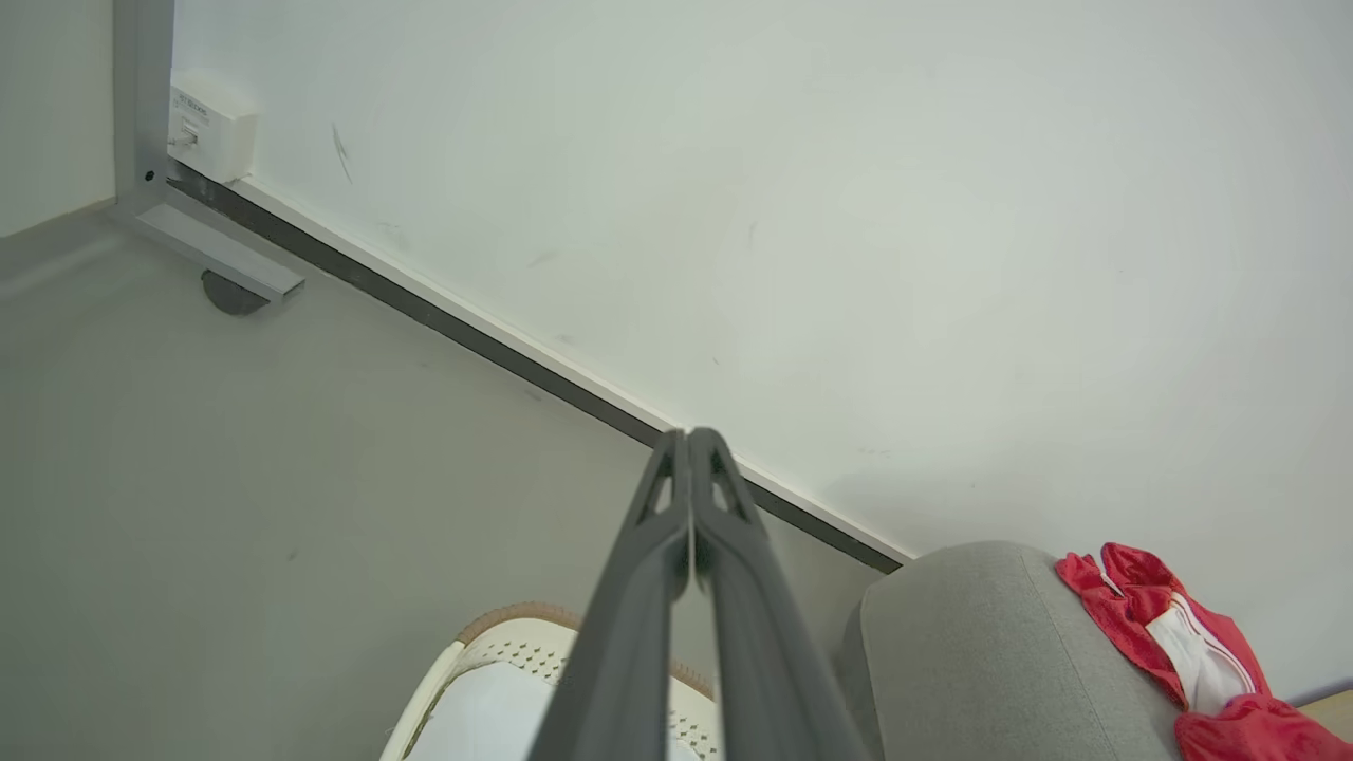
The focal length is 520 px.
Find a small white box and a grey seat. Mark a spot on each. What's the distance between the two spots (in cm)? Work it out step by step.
Small white box: pixel (214, 117), depth ≈ 54.8 cm
Grey seat: pixel (984, 669), depth ≈ 51.7 cm
Difference across the image ≈ 102.8 cm
Depth difference = 54.8 - 51.7 = 3.1 cm
Straight-line distance = sqrt(difference across the image^2 + depth difference^2) = sqrt(102.8^2 + 3.1^2) = 102.8 cm
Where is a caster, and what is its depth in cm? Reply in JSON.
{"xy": [233, 299], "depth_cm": 56.6}
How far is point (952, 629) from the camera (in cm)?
57.0
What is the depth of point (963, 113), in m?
0.528
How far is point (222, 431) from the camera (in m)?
0.498
